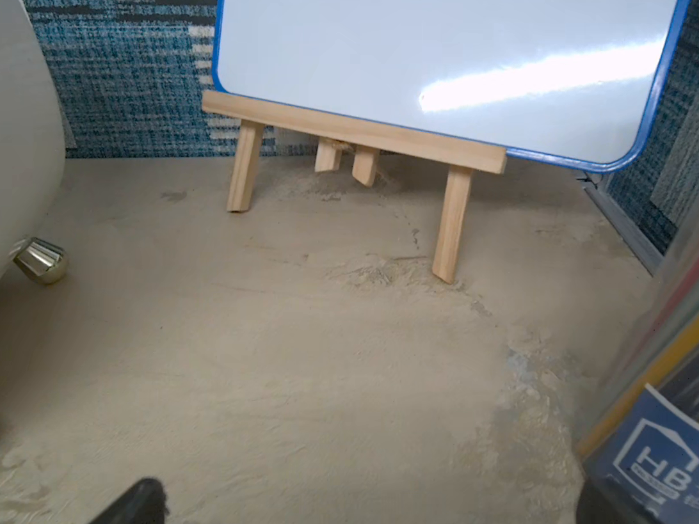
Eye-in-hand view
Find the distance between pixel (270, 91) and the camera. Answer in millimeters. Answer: 324
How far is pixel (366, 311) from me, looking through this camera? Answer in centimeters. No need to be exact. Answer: 28
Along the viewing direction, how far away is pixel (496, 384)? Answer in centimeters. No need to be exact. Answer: 24
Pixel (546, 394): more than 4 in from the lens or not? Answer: yes
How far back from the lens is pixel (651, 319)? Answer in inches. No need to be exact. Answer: 6
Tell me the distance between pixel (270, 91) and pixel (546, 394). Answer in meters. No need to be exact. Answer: 0.27
